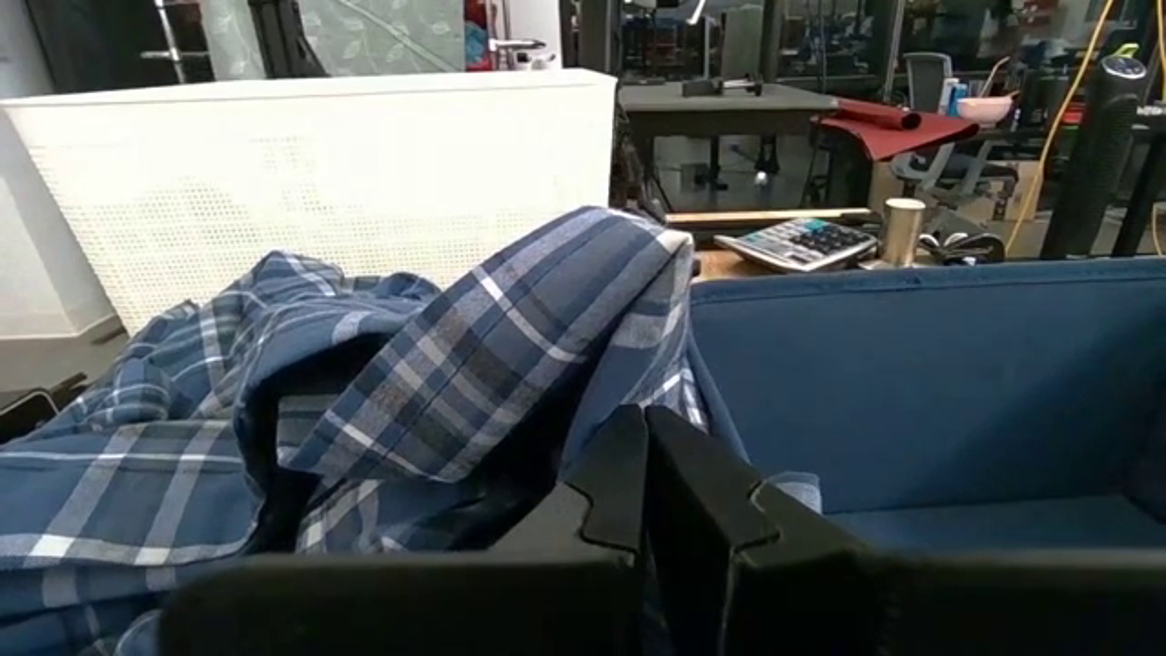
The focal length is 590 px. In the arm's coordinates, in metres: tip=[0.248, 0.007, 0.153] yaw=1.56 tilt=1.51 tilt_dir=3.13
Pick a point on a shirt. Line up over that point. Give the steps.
Shirt: at (547, 310)
Where the gripper would land: (643, 430)
Offset right in the image: about -0.017 m
Offset up in the image: about 0.002 m
Image right, in the arm's axes = (cos(yaw), sin(yaw)) = (cos(1.56), sin(1.56)) = (0.011, 1.000)
Image up, in the arm's axes = (-sin(yaw), cos(yaw)) = (-1.000, 0.011)
Move = offset right * image right + offset up * image up = -0.017 * (0.011, 1.000) + 0.002 * (-1.000, 0.011) = (-0.002, -0.017) m
Target = tip + move = (0.248, 0.007) + (-0.002, -0.017) = (0.246, -0.010) m
Length of the move = sqrt((-0.002)^2 + (-0.017)^2) = 0.017 m
Already lined up (within 0.02 m)? 0.017 < 0.02, so yes
